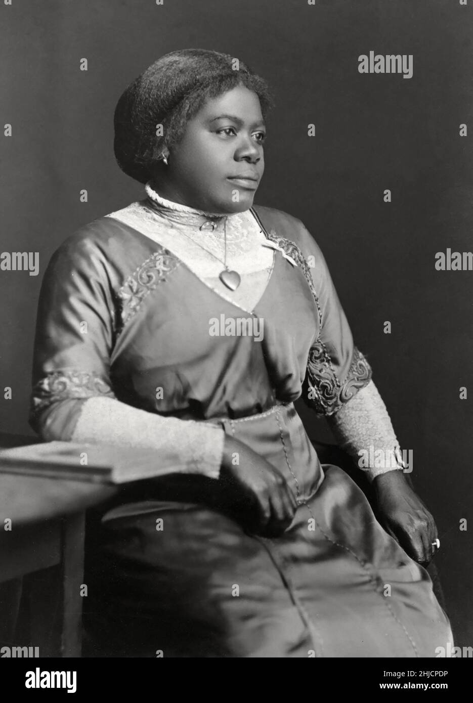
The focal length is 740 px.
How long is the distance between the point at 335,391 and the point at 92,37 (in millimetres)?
823

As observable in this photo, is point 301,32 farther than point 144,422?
Yes

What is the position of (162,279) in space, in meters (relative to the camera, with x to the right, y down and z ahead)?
(-0.13, -0.12, 1.30)

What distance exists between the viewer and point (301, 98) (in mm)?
1504

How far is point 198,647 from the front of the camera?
117 centimetres

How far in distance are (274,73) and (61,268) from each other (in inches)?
23.4

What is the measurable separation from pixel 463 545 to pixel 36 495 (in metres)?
0.85

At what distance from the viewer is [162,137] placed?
132 centimetres

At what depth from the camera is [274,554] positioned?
1.24 meters

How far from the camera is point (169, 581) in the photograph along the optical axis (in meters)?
1.21

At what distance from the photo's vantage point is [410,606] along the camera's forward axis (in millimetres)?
1256

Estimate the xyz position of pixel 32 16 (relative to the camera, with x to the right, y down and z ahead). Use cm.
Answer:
(-39, -63, 140)

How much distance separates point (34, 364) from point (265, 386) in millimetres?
405

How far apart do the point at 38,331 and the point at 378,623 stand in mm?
747

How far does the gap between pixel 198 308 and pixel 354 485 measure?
0.46 meters

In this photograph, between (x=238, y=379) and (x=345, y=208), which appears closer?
(x=238, y=379)

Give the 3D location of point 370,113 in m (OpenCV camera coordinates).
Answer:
(0.27, -0.49, 1.52)

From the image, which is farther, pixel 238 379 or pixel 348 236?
pixel 348 236

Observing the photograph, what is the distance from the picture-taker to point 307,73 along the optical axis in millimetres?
1508

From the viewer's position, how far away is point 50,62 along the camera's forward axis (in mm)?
1396
